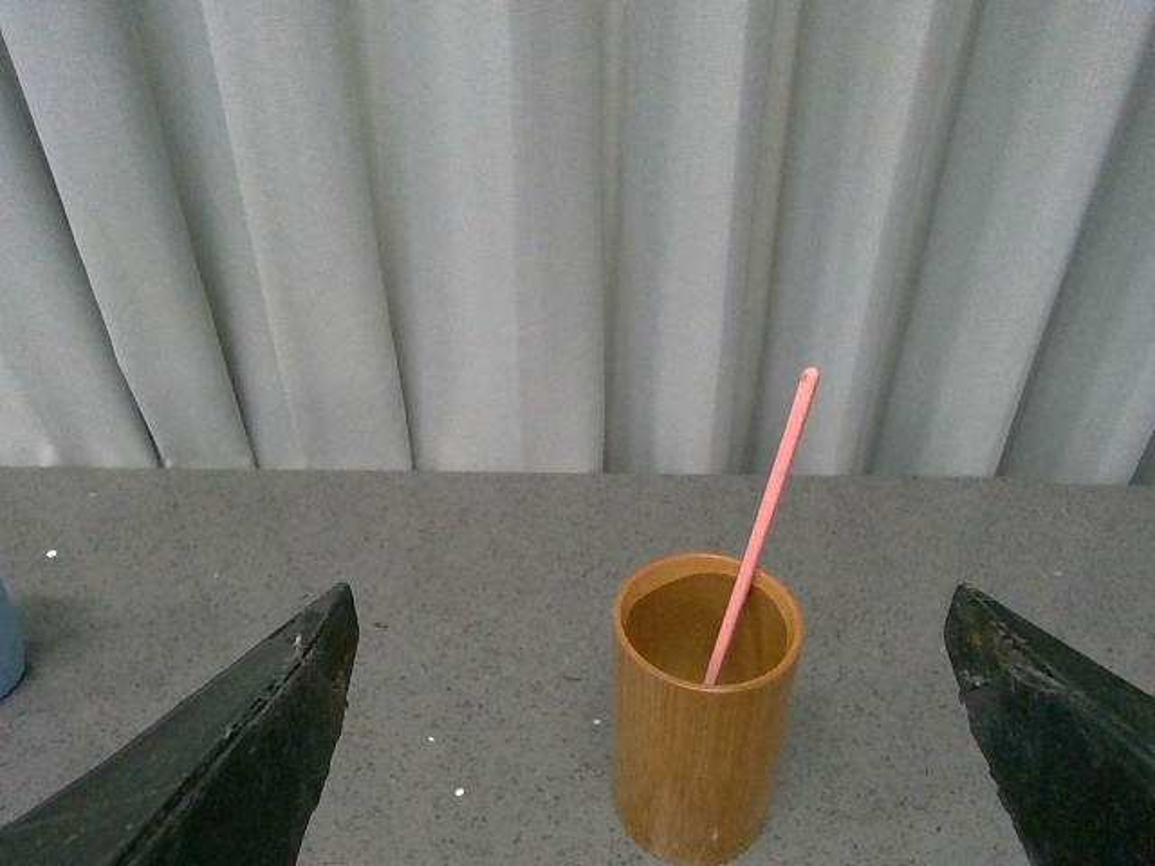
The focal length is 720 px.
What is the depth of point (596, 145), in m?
0.51
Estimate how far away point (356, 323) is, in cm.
56.5
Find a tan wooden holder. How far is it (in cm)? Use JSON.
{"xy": [704, 727], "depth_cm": 28.5}
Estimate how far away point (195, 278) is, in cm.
56.8
